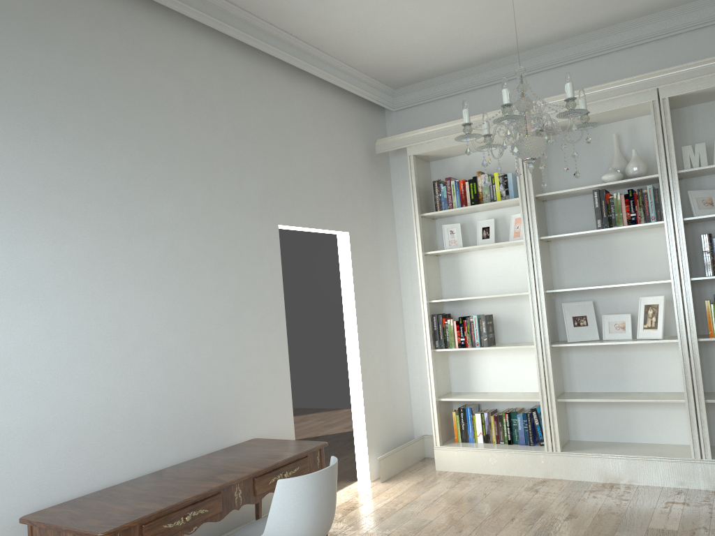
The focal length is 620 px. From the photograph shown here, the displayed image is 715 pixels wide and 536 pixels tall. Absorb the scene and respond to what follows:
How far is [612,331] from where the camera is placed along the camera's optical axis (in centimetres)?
461

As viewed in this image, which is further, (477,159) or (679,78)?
(477,159)

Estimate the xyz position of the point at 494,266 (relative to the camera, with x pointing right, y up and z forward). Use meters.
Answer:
(1.16, 0.01, 5.23)

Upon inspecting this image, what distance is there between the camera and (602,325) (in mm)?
4774

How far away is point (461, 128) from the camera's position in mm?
4964

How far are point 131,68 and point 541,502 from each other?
366 cm

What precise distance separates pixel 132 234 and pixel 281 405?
5.04ft

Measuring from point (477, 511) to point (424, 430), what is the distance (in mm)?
1546

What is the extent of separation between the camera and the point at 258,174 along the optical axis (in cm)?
414

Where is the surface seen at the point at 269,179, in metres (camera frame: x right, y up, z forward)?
(-0.60, 0.61, 4.24)

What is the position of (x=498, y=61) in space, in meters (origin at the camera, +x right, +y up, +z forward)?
(1.18, 1.72, 5.15)

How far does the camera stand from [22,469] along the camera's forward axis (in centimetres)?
263

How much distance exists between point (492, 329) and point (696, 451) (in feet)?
5.44

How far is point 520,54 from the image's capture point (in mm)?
5048

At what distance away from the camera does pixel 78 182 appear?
2995 millimetres

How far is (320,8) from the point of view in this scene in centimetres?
401

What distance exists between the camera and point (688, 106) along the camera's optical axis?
4.48 metres

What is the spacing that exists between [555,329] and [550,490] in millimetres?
1222

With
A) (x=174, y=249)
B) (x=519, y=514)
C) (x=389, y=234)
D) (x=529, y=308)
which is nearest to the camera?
(x=174, y=249)

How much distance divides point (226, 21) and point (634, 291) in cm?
346

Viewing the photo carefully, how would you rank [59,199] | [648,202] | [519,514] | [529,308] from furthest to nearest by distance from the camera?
[529,308]
[648,202]
[519,514]
[59,199]

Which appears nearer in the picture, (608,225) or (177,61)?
(177,61)
